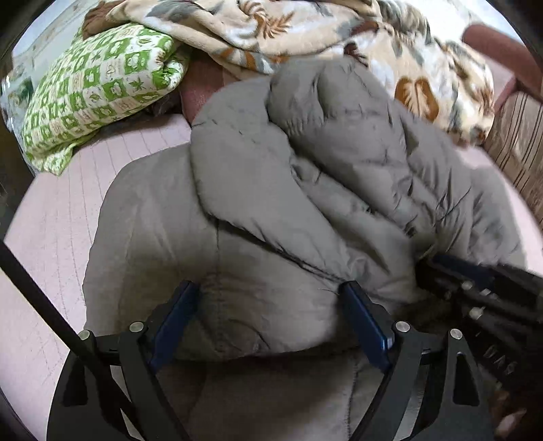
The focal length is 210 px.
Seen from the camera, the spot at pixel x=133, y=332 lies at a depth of 6.1 centimeters.
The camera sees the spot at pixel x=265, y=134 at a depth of 12.2 centimeters.
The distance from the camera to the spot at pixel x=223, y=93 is 15.6 centimeters.
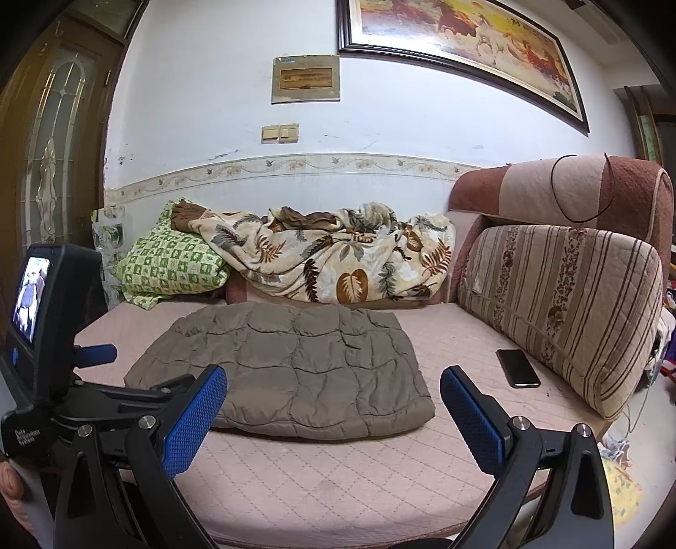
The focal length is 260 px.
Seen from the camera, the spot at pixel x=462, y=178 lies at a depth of 104.3 centimeters.
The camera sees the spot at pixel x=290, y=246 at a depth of 93.4 centimeters.
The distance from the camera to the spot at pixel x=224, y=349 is 42.8 centimeters.
